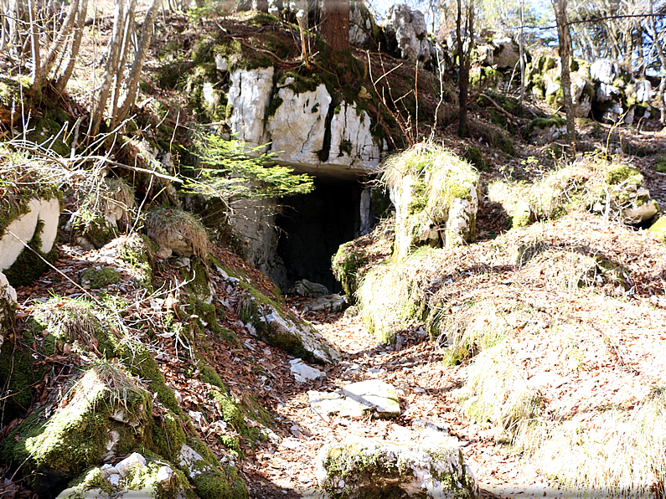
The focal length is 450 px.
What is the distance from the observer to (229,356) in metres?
4.67

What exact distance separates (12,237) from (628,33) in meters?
18.6

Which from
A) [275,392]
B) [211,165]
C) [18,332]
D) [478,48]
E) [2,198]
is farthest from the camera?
[478,48]

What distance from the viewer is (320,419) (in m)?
4.22

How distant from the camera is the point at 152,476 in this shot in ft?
7.85

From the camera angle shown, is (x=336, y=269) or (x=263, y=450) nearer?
(x=263, y=450)

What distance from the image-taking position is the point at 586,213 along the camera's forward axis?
706cm

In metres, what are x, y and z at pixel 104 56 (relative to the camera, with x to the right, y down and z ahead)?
(-2.95, -2.49, 5.94)

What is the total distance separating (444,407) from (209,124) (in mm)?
6092

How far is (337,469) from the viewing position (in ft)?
9.15

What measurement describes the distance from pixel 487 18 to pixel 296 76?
12036 millimetres

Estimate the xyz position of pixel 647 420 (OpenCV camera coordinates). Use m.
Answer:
(2.28, 1.24, 3.22)

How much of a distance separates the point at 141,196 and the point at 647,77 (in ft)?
52.9

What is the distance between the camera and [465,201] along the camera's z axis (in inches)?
271

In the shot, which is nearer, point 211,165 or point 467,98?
point 211,165

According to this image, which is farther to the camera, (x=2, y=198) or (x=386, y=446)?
(x=2, y=198)

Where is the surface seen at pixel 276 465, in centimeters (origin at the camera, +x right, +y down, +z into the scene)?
(-43, 163, 344)

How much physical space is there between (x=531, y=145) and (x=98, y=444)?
417 inches

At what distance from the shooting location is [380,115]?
9.05 meters

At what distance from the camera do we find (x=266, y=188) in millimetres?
6802

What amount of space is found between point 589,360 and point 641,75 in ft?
45.7

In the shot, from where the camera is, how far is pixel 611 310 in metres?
4.80

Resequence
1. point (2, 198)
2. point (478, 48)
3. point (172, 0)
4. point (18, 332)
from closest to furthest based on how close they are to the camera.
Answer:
point (18, 332)
point (2, 198)
point (172, 0)
point (478, 48)
